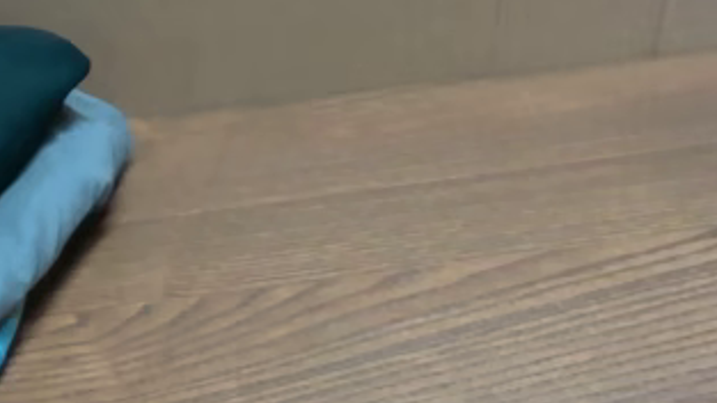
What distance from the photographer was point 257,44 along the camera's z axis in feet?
1.947

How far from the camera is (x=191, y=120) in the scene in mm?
599

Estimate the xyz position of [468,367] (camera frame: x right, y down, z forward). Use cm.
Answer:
(5.1, 7.8, 34.7)

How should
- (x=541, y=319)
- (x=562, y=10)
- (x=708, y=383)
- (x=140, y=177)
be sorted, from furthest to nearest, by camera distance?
(x=562, y=10)
(x=140, y=177)
(x=541, y=319)
(x=708, y=383)

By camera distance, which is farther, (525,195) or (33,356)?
(525,195)

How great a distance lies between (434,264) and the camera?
417 millimetres

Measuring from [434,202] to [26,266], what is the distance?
0.801 feet

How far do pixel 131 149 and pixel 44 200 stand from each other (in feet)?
0.552

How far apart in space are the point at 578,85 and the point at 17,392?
1.573ft

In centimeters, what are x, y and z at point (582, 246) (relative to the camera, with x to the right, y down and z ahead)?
(12.6, 2.6, 42.8)

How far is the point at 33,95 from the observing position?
1.352 ft

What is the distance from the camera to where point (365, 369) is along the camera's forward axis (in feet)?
1.140

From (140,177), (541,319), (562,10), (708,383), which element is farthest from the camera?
(562,10)

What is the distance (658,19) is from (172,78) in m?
0.407

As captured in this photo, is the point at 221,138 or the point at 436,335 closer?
the point at 436,335

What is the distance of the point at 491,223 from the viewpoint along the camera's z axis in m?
0.452

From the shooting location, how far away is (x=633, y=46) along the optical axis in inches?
25.95

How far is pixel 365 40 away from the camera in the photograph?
60.9 cm

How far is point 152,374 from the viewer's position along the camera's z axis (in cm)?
34.8

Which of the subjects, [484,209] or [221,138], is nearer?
[484,209]

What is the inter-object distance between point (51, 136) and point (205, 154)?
13.1 centimetres

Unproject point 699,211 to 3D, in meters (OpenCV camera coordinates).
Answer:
(0.202, 0.007, 0.454)

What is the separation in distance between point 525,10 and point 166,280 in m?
0.378
